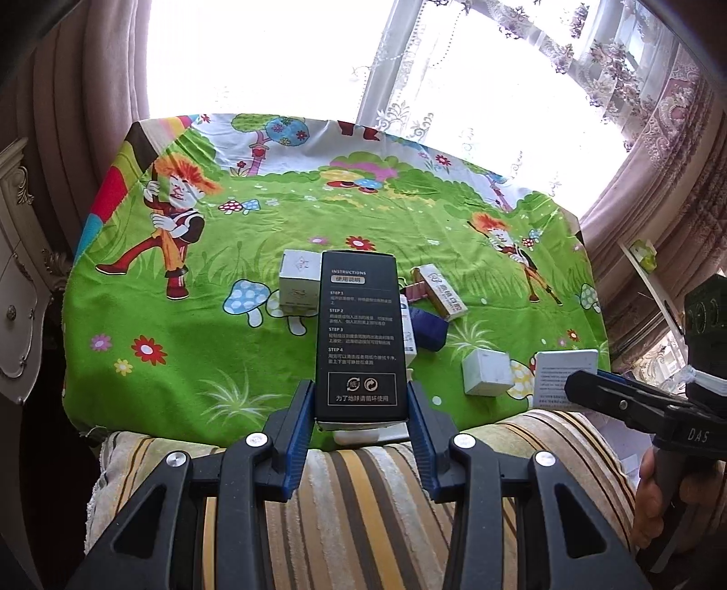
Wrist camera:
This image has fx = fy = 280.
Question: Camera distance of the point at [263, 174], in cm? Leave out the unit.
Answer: 44.3

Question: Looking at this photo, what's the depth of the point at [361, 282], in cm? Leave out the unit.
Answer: 12.4

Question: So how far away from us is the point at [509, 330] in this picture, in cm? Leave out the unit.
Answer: 34.8

